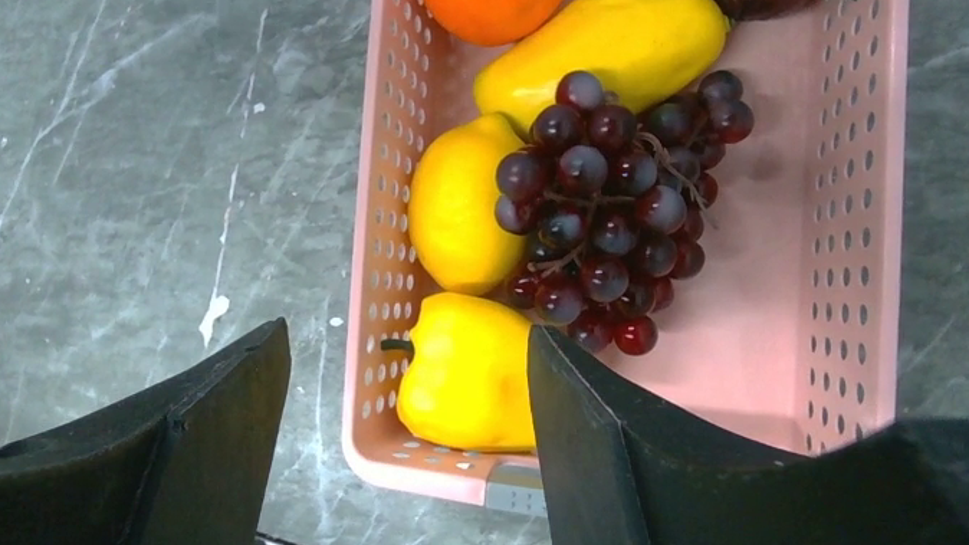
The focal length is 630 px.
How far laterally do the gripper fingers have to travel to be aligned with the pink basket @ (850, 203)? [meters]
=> 0.177 meters right
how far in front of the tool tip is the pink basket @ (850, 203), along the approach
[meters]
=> approximately 0.100 meters
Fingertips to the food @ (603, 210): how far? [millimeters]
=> approximately 147 millimeters
